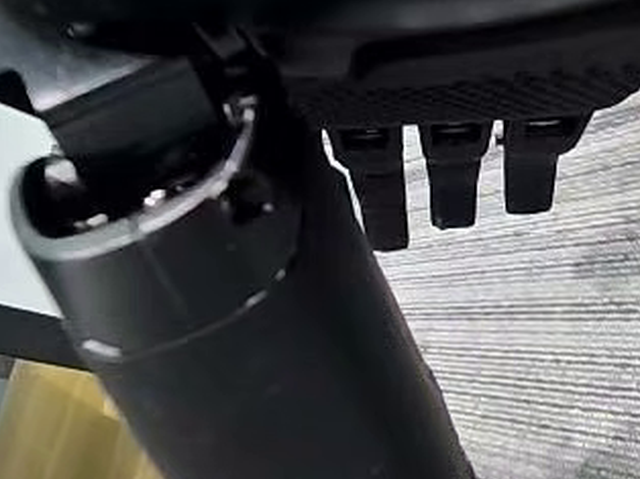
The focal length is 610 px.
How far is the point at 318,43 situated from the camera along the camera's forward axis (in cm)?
5.6

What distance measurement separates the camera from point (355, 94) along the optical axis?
0.069m

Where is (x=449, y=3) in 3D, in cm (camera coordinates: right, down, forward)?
(1.1, -1.9, 5.0)

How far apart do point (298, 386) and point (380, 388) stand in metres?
0.011

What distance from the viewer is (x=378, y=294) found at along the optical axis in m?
0.072

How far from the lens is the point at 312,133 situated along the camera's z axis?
6.6 cm

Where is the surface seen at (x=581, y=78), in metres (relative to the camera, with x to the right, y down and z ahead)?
(0.029, -0.018, 0.067)

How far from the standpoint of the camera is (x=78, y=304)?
5.9 centimetres

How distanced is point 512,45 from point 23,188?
4.7 cm

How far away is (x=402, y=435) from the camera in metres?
0.075

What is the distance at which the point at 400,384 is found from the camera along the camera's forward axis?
0.242 feet

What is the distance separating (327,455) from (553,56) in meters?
0.050

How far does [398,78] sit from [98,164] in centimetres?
3.0

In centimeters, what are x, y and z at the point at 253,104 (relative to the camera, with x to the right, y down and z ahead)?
(-0.6, -1.2, 5.9)

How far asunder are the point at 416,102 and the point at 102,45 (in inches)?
1.33

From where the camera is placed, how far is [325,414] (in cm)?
6.8

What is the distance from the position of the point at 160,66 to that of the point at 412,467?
0.055 meters

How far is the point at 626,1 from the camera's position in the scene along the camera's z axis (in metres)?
0.050
